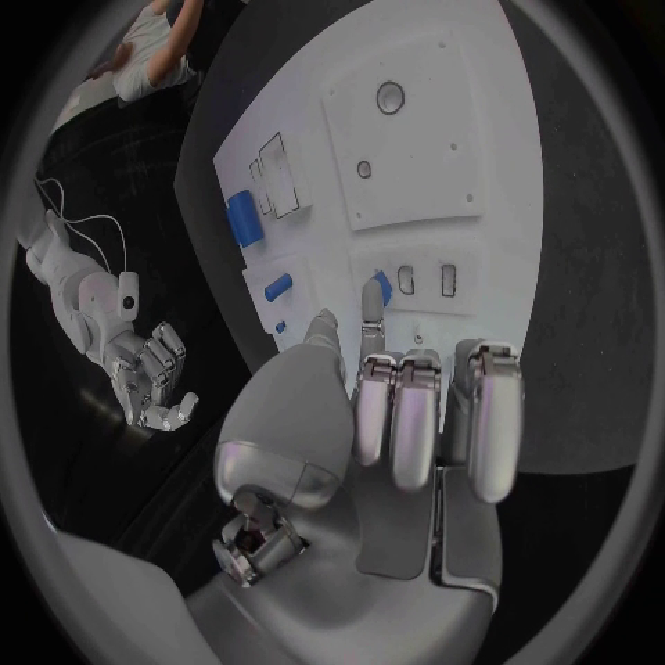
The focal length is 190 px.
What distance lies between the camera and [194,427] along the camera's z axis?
0.868m

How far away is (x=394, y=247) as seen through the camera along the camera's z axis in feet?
0.488

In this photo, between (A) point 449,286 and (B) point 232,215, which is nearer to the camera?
(A) point 449,286

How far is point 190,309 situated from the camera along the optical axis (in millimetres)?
676

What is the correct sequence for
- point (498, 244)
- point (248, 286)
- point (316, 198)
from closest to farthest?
point (498, 244)
point (316, 198)
point (248, 286)

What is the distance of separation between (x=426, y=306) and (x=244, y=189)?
260 millimetres

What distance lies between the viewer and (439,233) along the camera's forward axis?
0.420ft

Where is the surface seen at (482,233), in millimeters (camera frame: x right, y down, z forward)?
(111, -61, 108)

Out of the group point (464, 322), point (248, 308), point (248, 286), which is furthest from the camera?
point (248, 308)

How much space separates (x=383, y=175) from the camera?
4.87 inches

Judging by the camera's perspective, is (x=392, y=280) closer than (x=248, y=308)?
Yes

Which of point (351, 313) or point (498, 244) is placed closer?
point (498, 244)

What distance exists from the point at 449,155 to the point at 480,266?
0.070 meters

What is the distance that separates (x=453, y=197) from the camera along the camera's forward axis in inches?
4.09

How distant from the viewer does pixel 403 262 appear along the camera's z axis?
0.150m

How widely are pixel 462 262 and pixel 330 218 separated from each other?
12.6cm

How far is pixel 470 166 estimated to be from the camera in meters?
0.088

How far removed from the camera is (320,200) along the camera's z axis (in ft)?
0.560

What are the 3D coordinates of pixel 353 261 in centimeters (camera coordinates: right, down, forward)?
(1.8, -5.7, 17.7)

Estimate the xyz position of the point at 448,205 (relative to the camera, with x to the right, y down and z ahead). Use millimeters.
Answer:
(81, -75, 109)

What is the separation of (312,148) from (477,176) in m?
0.145

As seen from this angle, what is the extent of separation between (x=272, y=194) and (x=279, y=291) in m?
0.091

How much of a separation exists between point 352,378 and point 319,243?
0.520 ft
